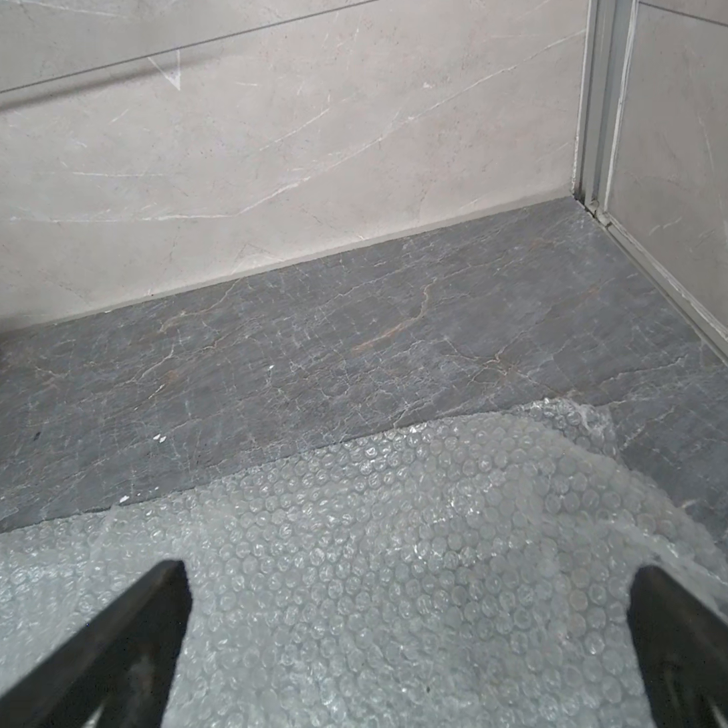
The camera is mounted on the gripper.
* **gap fingertips the bubble wrap at (413, 567):** 20.7 centimeters.
